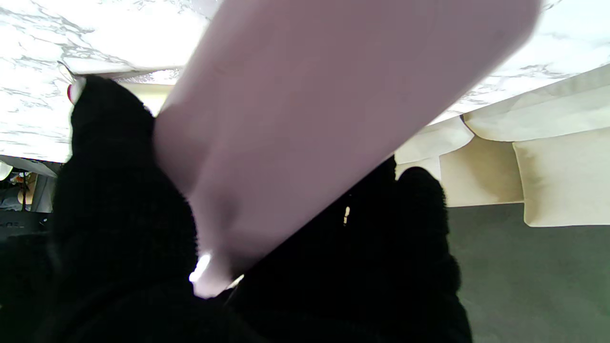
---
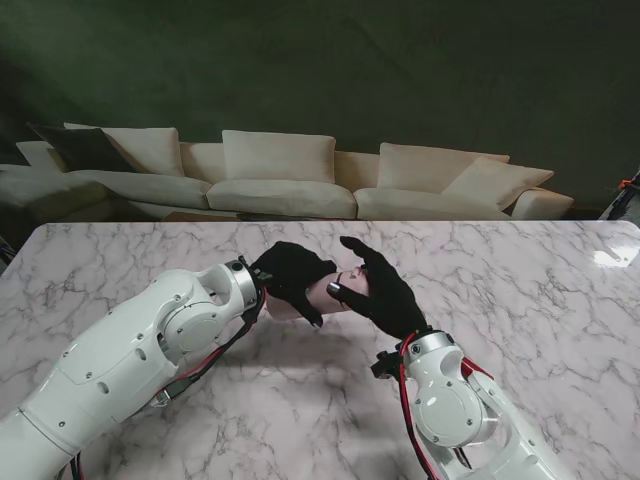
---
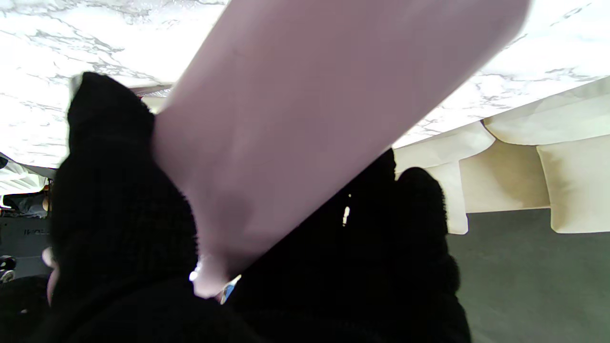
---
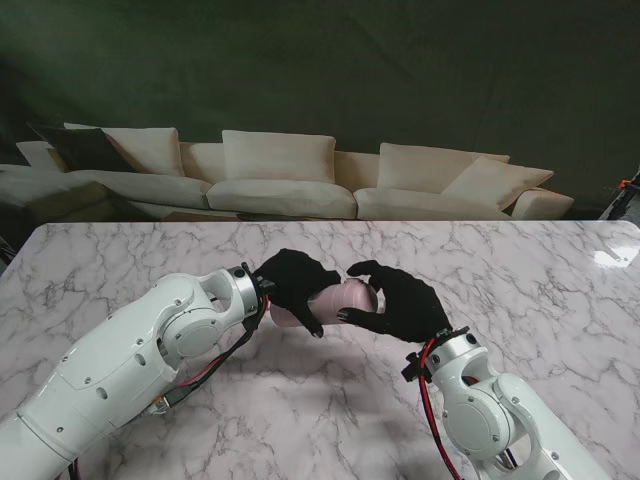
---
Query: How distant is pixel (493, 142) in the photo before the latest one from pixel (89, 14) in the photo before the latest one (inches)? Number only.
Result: 24.2
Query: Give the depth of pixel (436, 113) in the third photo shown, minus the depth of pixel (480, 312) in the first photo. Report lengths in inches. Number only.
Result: -3.1
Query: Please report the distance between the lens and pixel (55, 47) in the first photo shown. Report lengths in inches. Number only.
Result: 10.7
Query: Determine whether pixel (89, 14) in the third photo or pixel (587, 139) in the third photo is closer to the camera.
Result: pixel (89, 14) in the third photo
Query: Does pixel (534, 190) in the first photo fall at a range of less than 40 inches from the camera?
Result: Yep
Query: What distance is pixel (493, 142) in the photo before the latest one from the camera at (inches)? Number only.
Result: 19.3
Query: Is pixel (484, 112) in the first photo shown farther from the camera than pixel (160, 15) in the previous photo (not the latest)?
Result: Yep
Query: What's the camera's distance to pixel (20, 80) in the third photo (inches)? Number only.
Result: 12.4
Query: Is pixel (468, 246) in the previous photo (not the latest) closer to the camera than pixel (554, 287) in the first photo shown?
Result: Nope
